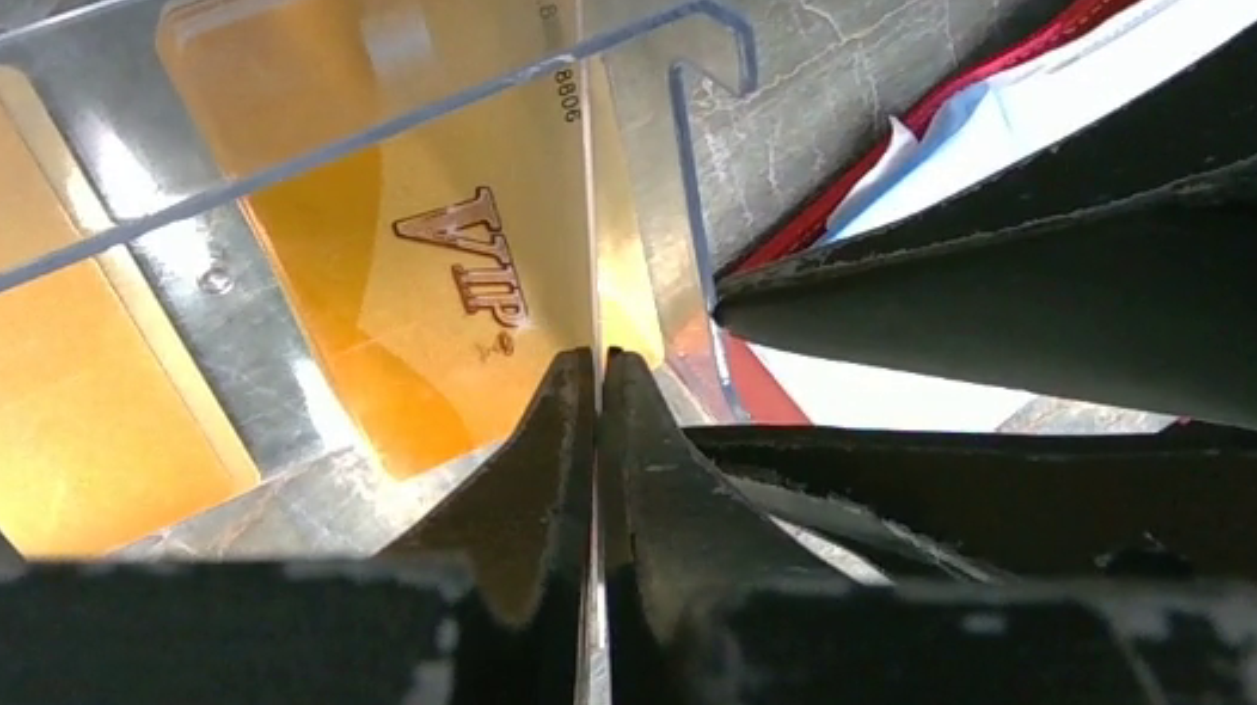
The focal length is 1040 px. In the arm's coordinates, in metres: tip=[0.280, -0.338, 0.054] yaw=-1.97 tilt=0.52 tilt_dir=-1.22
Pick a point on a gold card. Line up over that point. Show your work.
Gold card: pixel (424, 237)
Spot straight below the gripper: (545, 290)
Offset right in the image ≈ -0.019 m
Offset up in the image ≈ 0.014 m
Image right, in the arm's axes = (cos(yaw), sin(yaw)) = (cos(-1.97), sin(-1.97)) = (-0.389, -0.921)
Image up, in the arm's axes = (-sin(yaw), cos(yaw)) = (0.921, -0.389)
Move = offset right · image right + offset up · image up = -0.019 · (-0.389, -0.921) + 0.014 · (0.921, -0.389) = (0.020, 0.012) m
Goal = tip + move = (0.280, -0.338) + (0.020, 0.012) = (0.300, -0.326) m
Length of the move = √(0.020² + 0.012²) = 0.023 m
Already lined up (within 0.02 m)? 0.023 ≥ 0.02, so no
